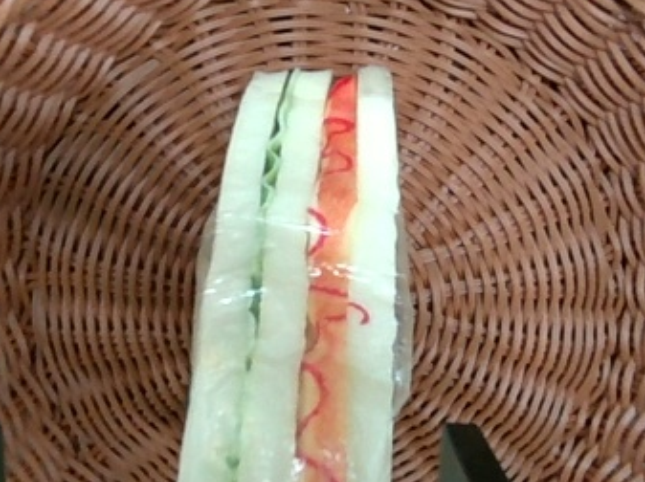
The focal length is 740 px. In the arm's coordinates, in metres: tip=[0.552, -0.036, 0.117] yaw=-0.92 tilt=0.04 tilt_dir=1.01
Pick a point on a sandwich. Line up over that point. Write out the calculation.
Sandwich: pixel (297, 339)
Going straight down, the gripper lands at: (229, 425)
Error right in the picture ≈ 0.016 m
Error up in the picture ≈ 0.016 m
Picture right, in the arm's axes = (cos(yaw), sin(yaw)) = (cos(-0.92), sin(-0.92)) = (0.606, -0.796)
Picture up, in the arm's axes = (-sin(yaw), cos(yaw)) = (0.796, 0.606)
Move = error right * picture right + error up * picture up = 0.016 * (0.606, -0.796) + 0.016 * (0.796, 0.606) = (0.022, -0.003) m
New position = tip + move = (0.552, -0.036) + (0.022, -0.003) = (0.574, -0.039) m
Distance to move = sqrt(0.022^2 + (-0.003)^2) = 0.022 m
Lined up before the move (within 0.02 m)? 0.022 >= 0.02, so no
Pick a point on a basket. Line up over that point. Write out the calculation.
Basket: pixel (48, 209)
Going straight down, the gripper lands at: (229, 425)
Error right in the picture ≈ -0.073 m
Error up in the picture ≈ 0.036 m
Picture right, in the arm's axes = (cos(yaw), sin(yaw)) = (cos(-0.92), sin(-0.92)) = (0.606, -0.796)
Picture up, in the arm's axes = (-sin(yaw), cos(yaw)) = (0.796, 0.606)
Move = error right * picture right + error up * picture up = -0.073 * (0.606, -0.796) + 0.036 * (0.796, 0.606) = (-0.016, 0.080) m
New position = tip + move = (0.552, -0.036) + (-0.016, 0.080) = (0.536, 0.044) m
Distance to move = sqrt((-0.016)^2 + 0.080^2) = 0.082 m
Lined up before the move (within 0.02 m)? 0.082 >= 0.02, so no
